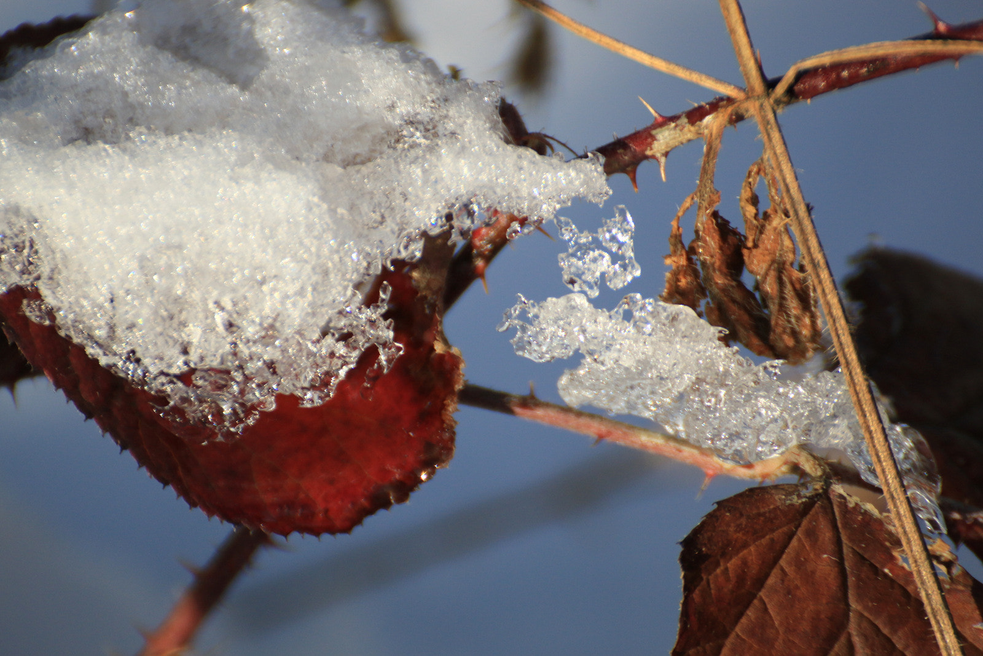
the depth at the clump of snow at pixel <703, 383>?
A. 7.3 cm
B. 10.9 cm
A.
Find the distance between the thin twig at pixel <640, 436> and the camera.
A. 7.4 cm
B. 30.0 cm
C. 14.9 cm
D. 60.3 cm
A.
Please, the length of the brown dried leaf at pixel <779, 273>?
1.8 cm
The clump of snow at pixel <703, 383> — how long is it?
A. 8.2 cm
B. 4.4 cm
B.
